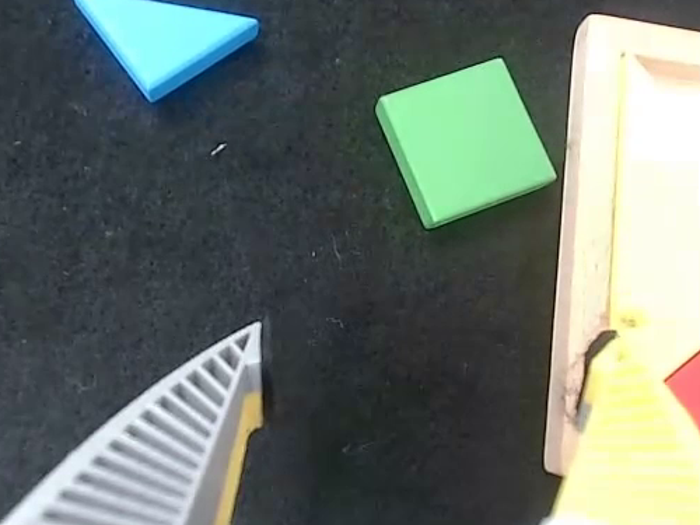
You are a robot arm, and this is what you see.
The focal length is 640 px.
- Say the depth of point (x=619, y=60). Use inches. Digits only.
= 7.0
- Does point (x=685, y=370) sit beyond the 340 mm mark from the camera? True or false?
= False.
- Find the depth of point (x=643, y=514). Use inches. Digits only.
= 3.5
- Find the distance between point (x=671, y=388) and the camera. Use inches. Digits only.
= 6.4
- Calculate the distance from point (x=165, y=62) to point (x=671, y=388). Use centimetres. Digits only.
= 14.8
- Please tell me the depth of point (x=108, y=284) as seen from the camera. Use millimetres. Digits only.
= 150
